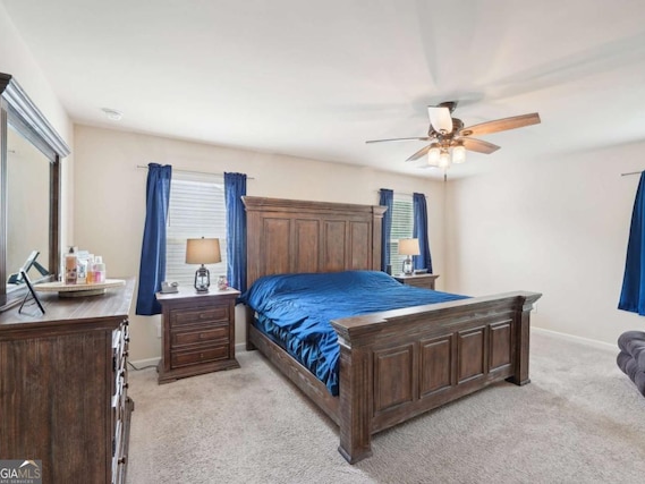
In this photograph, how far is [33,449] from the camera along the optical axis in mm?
1140

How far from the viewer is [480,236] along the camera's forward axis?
17.6 feet

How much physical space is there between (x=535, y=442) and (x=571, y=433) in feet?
1.11

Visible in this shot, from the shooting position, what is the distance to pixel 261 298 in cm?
353

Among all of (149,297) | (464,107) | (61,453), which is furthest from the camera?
(149,297)

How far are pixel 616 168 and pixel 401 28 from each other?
3.85 m

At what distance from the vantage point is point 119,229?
340cm

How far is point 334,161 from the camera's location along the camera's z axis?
183 inches

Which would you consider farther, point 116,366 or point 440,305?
point 440,305

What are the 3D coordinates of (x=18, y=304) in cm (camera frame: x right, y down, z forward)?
(-133, 27, 140)

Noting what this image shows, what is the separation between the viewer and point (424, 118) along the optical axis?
2910mm

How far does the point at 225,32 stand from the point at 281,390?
9.06ft

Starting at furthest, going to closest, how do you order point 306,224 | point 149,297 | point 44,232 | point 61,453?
point 306,224 → point 149,297 → point 44,232 → point 61,453

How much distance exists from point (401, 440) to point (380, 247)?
3.07 metres

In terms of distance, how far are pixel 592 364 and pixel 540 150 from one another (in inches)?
105

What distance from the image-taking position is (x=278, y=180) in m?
4.24

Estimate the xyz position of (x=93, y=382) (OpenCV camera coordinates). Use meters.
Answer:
(-0.86, 0.53, 1.20)

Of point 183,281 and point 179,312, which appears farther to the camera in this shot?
point 183,281

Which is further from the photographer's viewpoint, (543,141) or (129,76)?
(543,141)

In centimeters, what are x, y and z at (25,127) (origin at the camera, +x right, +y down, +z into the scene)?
(-149, -58, 161)

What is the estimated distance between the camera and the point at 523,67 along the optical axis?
2.04 m

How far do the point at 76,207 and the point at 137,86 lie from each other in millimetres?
1583

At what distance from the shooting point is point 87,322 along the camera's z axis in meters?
1.17
